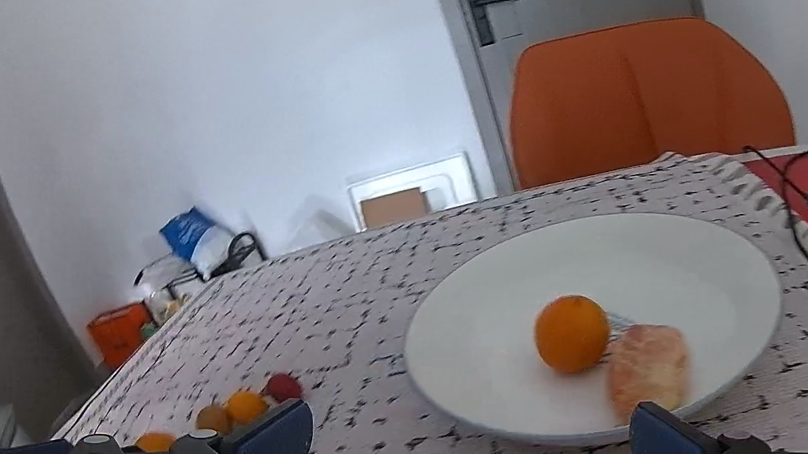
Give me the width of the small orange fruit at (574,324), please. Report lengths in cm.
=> roughly 3.8 cm
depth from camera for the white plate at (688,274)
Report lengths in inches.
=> roughly 11.0 in
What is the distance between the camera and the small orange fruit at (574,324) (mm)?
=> roughly 245 mm
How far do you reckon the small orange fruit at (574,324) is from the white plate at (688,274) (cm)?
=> roughly 9.1 cm
